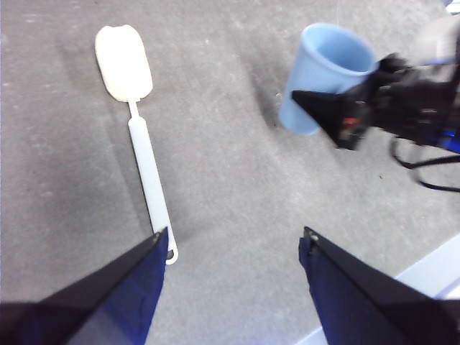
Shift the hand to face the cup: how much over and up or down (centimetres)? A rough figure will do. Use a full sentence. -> The horizontal and vertical correction to target the cup is 9 cm to the right and 5 cm up.
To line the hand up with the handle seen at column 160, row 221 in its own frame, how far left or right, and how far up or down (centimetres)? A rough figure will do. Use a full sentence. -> The in-plane displacement from the gripper axis to the handle seen at column 160, row 221 amounts to 8 cm to the left and 9 cm down.
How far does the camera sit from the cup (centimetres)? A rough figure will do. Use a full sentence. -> The distance from the camera to the cup is 34 cm.
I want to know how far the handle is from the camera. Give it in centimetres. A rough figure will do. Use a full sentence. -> From where the picture was taken, the handle is about 34 cm away.
